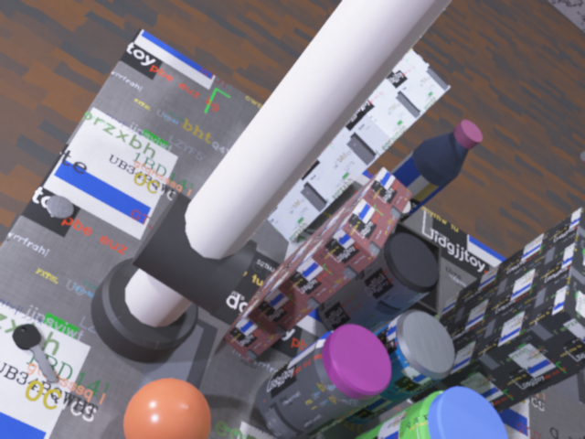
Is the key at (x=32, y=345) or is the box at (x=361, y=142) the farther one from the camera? The box
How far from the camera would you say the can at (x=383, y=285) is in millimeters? 696 millimetres
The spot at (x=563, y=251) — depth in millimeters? 719 millimetres
